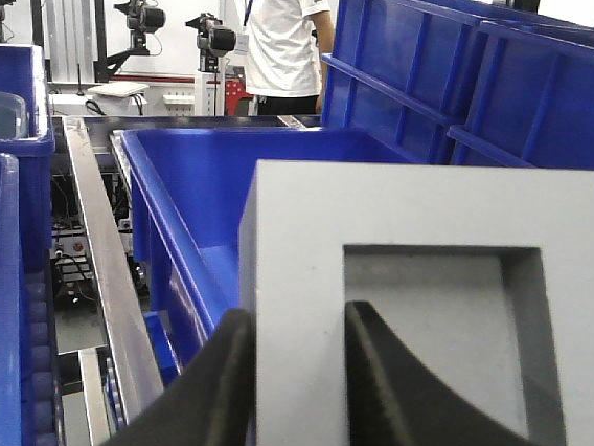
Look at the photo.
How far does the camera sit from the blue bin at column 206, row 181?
647 mm

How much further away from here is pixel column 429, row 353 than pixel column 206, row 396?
41 mm

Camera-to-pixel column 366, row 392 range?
96 mm

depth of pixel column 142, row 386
411 mm

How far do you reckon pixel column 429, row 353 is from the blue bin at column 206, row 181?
551 mm

